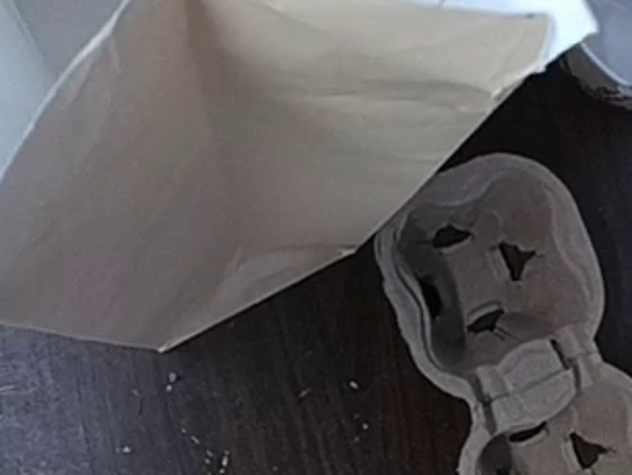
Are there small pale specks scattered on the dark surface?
Yes, there are small pale specks scattered on it.
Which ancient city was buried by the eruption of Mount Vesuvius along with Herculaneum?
Pompeii
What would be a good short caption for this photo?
Open paper bag and pulp cup carrier
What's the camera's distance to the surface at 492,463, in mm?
326mm.
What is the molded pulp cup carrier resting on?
It is resting on a dark wooden surface.
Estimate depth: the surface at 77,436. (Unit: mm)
332mm.
